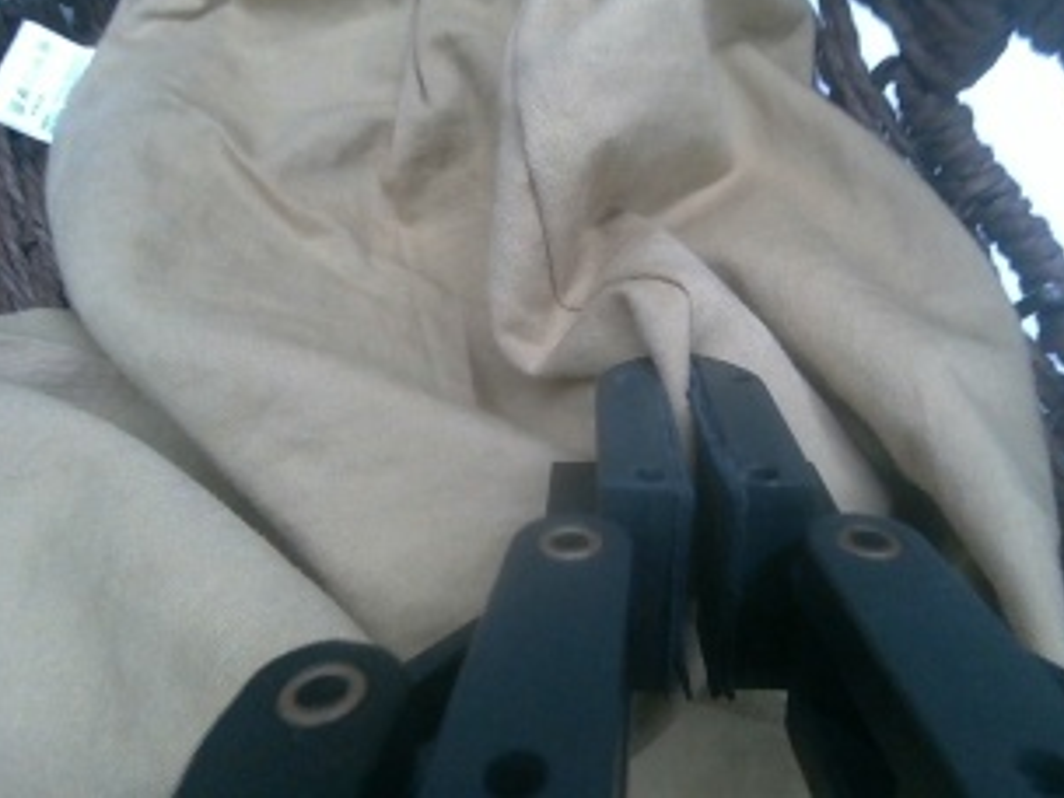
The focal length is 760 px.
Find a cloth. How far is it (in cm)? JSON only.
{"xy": [446, 180], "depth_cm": 15.3}
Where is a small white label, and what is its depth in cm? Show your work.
Location: (43, 68)
Opposite edges: (14, 126), (57, 38)
Span in pixels = √((57 − 14)² + (126 − 38)²) = 98 px
True span ≈ 2.4 cm
Depth = focal length × true span / span in pixels = 760 × 2.4 / 98 = 18.6 cm
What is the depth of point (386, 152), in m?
0.155
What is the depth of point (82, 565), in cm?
9.8
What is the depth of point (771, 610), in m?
0.079
